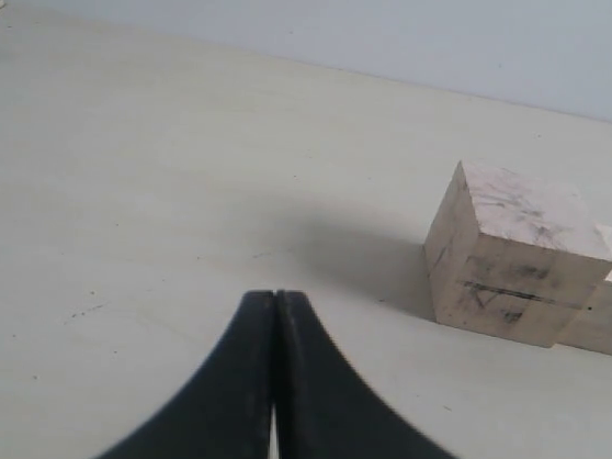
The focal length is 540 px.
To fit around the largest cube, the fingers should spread 4 in.
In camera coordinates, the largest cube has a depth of 12 in.
